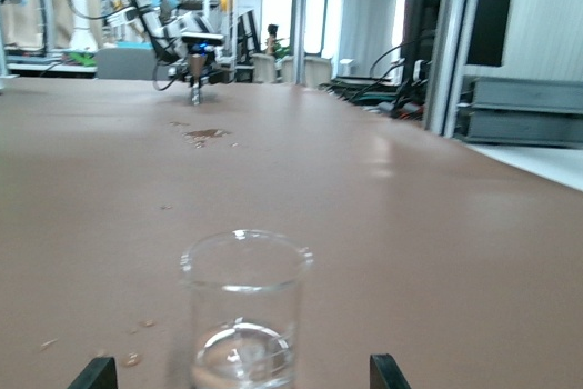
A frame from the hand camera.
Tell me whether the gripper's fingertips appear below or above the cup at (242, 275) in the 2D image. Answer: below
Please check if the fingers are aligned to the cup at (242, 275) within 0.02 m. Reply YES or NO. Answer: YES
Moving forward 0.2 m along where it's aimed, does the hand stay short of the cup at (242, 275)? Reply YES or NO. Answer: NO
